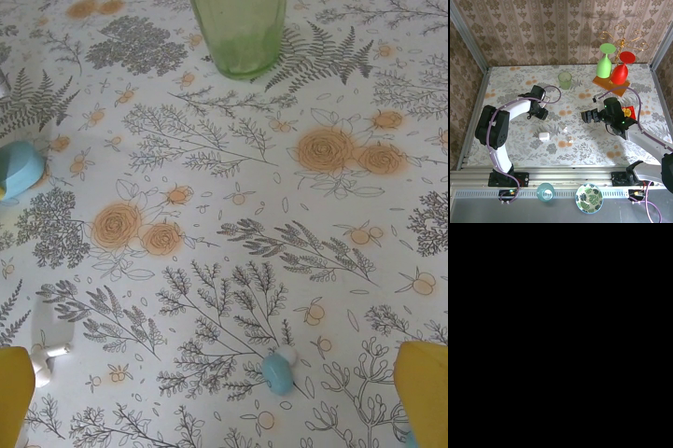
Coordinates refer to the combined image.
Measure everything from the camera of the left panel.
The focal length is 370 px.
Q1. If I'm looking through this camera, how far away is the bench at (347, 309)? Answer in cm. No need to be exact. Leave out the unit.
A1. 23

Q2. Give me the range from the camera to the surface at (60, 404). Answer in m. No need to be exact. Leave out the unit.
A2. 0.23

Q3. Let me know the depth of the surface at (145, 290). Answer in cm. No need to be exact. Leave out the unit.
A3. 25

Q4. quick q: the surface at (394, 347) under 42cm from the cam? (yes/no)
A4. Yes.

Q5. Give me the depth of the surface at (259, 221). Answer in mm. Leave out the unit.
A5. 266

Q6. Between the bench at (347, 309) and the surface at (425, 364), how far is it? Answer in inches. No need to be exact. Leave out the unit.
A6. 6

